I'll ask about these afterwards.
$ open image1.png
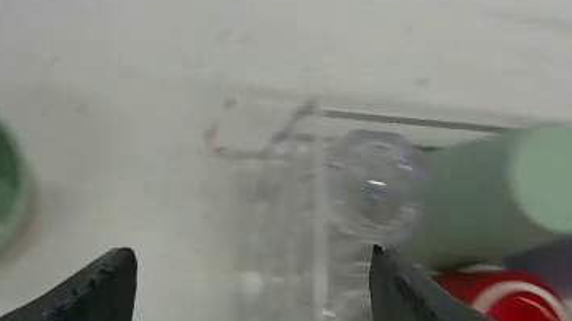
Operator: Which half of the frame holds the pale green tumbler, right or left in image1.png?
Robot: right
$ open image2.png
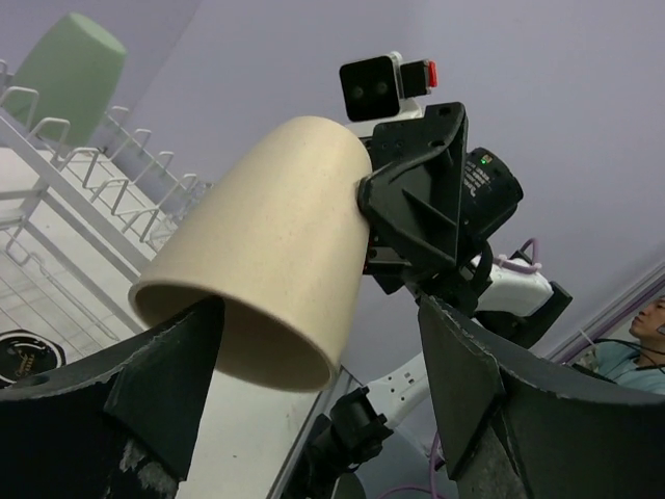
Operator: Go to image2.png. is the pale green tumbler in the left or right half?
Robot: left
